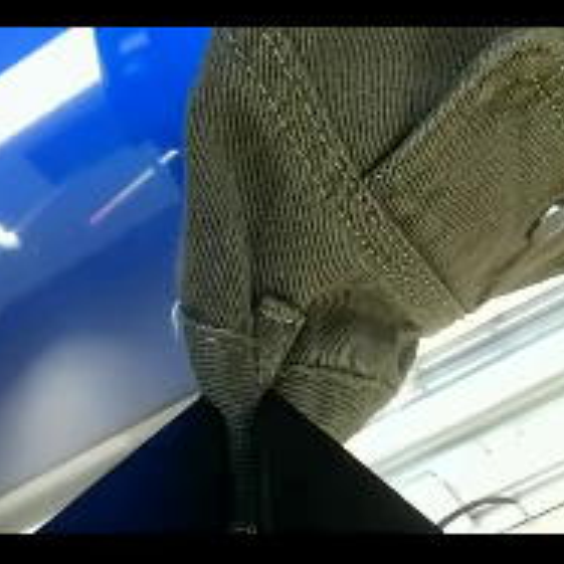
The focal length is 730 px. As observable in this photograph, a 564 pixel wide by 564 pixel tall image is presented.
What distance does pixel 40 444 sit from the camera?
36.0 cm

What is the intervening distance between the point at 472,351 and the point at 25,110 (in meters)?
0.269

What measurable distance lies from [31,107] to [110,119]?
0.081 feet

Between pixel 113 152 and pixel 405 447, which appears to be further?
pixel 405 447

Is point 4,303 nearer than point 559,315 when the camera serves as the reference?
Yes

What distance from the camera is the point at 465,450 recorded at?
47.5 cm

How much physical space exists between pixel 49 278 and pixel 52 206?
37 mm

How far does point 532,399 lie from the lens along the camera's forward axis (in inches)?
17.80

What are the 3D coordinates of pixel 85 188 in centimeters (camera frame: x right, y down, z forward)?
(-6.9, -3.3, 25.1)

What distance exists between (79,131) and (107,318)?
95 millimetres

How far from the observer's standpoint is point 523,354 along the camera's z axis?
41.1cm

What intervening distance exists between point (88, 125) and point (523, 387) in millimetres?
313

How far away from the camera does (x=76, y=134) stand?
0.233 metres

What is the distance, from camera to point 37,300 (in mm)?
285

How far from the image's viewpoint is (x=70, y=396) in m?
0.336

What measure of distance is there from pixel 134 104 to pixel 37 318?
109 millimetres

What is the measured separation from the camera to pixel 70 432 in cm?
35.7

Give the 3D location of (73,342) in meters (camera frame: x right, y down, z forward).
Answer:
(-0.090, 0.026, 0.309)

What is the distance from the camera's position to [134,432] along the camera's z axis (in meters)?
0.368

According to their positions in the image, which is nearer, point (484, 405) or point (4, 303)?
point (4, 303)

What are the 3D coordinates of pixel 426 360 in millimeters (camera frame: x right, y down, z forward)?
(77, 42, 394)
